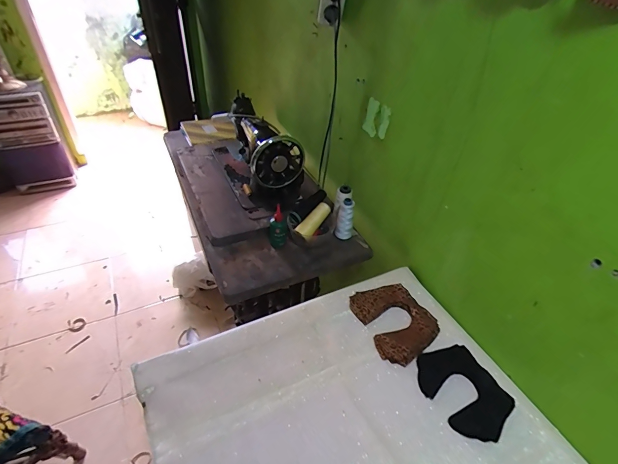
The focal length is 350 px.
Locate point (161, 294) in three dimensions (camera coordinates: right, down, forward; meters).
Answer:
(-0.673, 0.287, 1.592)

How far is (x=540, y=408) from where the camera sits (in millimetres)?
601

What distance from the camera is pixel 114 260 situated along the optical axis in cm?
175.7

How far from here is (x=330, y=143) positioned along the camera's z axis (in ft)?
3.281

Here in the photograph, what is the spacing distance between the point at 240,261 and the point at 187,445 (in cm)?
39.9

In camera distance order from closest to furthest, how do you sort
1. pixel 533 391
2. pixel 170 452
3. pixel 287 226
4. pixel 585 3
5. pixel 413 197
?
pixel 585 3 → pixel 170 452 → pixel 533 391 → pixel 413 197 → pixel 287 226

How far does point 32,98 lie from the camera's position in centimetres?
183.9

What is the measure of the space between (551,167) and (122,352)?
1518 millimetres

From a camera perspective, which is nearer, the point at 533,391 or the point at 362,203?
the point at 533,391

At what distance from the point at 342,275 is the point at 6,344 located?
1.363 meters

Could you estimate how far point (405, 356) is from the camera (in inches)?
25.97

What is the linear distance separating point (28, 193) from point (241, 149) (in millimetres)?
1707

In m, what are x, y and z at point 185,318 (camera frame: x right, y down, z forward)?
(-0.550, 0.387, 1.556)

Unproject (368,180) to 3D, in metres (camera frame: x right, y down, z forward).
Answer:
(0.154, -0.133, 0.896)

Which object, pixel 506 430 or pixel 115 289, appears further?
pixel 115 289

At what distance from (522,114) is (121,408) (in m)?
1.463

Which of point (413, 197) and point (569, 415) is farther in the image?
point (413, 197)

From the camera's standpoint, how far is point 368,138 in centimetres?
86.3

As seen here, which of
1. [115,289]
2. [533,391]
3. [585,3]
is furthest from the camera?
[115,289]

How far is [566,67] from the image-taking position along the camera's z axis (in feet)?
1.468

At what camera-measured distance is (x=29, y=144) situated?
1.936 m

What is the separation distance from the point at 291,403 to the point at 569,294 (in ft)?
1.525

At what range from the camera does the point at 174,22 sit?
185.9 centimetres
